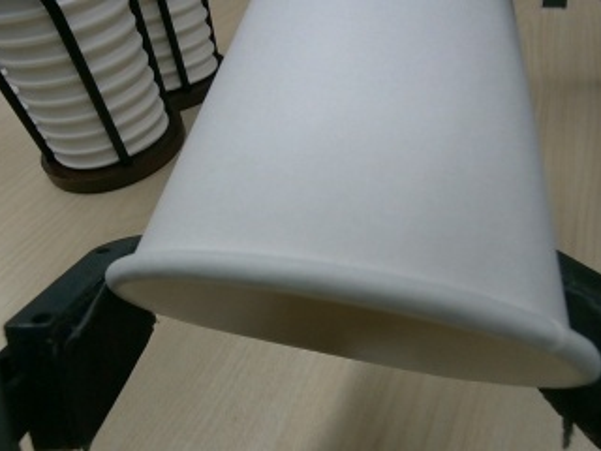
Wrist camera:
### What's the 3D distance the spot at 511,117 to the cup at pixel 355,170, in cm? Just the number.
2.9

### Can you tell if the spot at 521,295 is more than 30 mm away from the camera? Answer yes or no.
Yes.

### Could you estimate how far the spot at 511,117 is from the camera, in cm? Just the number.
6.4

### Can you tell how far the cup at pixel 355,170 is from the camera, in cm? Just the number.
5.3

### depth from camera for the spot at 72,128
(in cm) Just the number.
25.0

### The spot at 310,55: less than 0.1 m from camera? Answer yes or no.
Yes.

